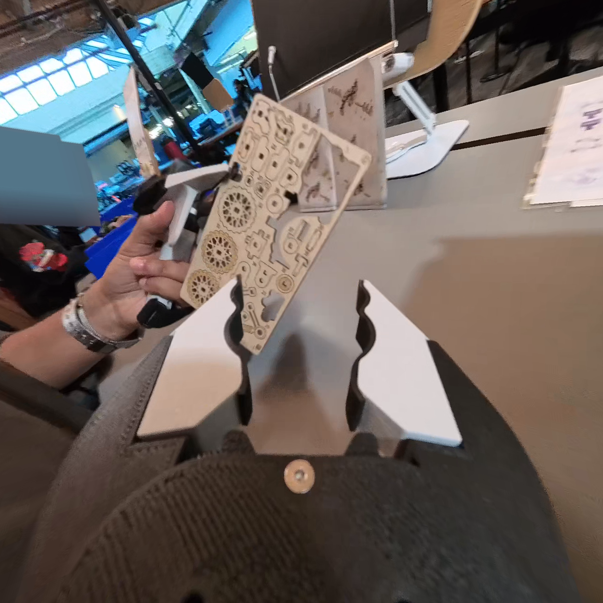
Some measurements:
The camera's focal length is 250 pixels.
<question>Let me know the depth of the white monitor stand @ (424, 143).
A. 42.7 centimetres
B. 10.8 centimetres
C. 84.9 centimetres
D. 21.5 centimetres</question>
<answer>A</answer>
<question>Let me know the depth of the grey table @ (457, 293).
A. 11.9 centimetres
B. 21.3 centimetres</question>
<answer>B</answer>
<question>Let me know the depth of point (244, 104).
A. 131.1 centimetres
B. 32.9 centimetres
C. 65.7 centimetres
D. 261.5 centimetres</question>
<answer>D</answer>
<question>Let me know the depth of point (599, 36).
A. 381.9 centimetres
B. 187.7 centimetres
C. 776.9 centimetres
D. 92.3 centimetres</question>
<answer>B</answer>
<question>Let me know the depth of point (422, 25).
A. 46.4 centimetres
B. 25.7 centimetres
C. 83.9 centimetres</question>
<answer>B</answer>
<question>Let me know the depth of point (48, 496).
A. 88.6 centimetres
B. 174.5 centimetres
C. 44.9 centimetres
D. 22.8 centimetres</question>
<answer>D</answer>
